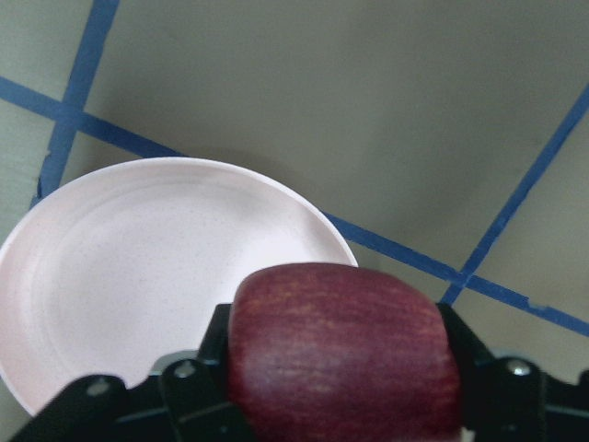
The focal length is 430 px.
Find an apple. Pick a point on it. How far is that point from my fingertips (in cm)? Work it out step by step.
Where the fingertips would meet: at (332, 324), depth ≈ 15.9 cm
Apple: at (340, 354), depth ≈ 11.6 cm
Forward = object depth - fingertip depth = 11.6 - 15.9 = -4.3 cm
Right of the fingertips ≈ -0.1 cm
Down from the fingertips ≈ -0.2 cm
Straight-line distance = √(forward² + right² + down²) = √((-4.3)² + (-0.1)² + (-0.2)²) = 4.3 cm
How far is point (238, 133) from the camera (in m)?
0.264
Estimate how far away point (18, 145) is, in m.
0.245
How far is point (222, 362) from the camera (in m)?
0.119
